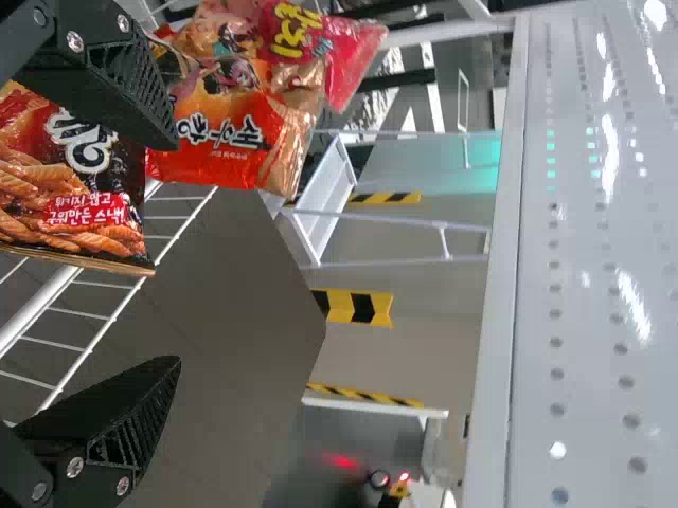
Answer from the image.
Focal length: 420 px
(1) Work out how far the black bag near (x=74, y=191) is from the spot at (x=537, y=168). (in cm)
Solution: 30.4 cm.
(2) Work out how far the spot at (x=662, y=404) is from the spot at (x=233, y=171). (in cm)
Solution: 31.3 cm.
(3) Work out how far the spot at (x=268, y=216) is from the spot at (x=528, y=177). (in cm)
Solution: 71.1 cm.
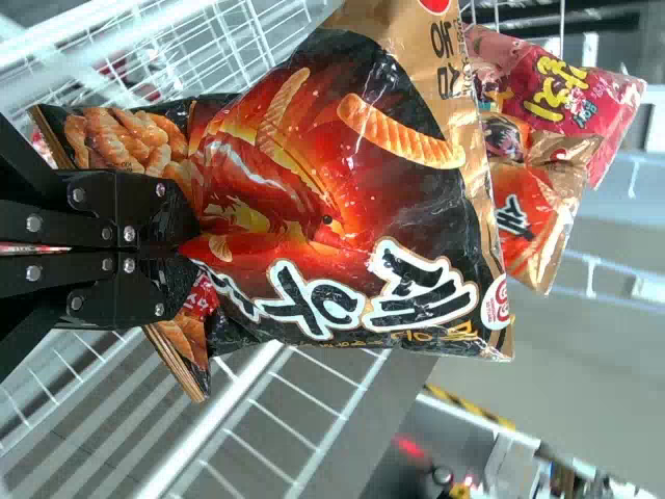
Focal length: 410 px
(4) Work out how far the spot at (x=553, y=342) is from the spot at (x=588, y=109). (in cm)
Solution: 121.2 cm.
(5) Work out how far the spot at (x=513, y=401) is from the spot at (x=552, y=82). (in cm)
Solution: 165.7 cm.
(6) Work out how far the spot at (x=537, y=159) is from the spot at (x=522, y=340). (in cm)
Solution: 124.6 cm.
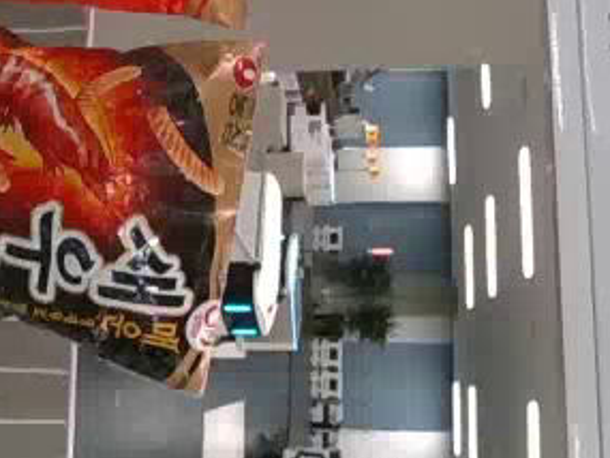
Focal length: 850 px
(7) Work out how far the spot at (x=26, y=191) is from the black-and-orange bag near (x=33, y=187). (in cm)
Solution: 0.3 cm.
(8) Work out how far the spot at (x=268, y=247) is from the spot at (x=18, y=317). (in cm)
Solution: 345.2 cm.
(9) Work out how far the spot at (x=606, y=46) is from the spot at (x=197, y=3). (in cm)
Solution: 20.9 cm.
